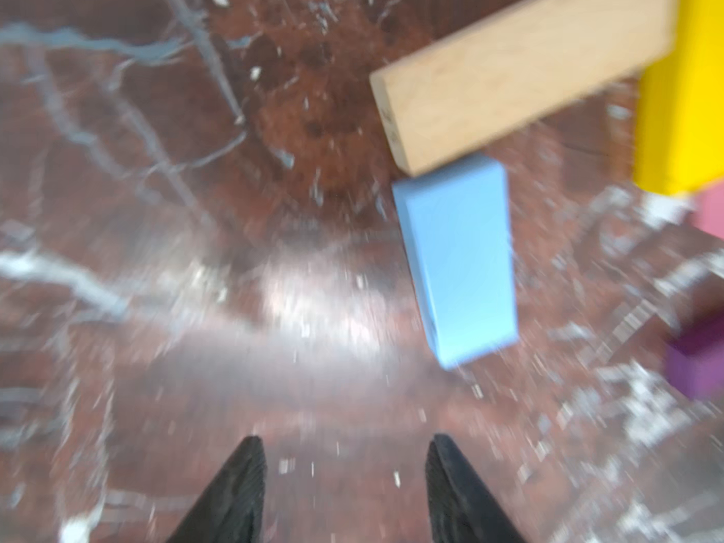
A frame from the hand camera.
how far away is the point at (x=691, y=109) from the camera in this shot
The camera is 10.3 centimetres from the point at (x=691, y=109).
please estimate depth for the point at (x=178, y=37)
Approximately 7.8 centimetres.
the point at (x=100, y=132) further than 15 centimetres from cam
no
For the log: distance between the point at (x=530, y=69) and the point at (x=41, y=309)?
I get 14.9 centimetres.
